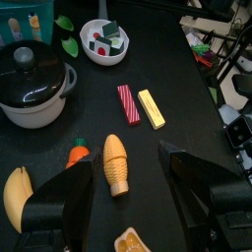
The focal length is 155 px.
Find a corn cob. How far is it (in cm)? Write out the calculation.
Location: (116, 162)
Edges: (103, 165), (127, 164)
Apparent span = √((127 − 103)² + (165 − 164)²) = 24 px
Physical span ≈ 3.7 cm
Distance = focal length × physical span ÷ apparent span = 155 × 3.7 ÷ 24 = 23.9 cm
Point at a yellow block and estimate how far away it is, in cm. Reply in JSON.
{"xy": [151, 108], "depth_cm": 33.2}
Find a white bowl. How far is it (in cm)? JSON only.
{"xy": [90, 44], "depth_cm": 36.0}
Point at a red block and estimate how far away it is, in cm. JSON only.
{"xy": [129, 103], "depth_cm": 32.3}
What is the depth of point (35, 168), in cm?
24.2
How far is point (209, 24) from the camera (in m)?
1.821
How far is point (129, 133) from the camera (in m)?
0.307
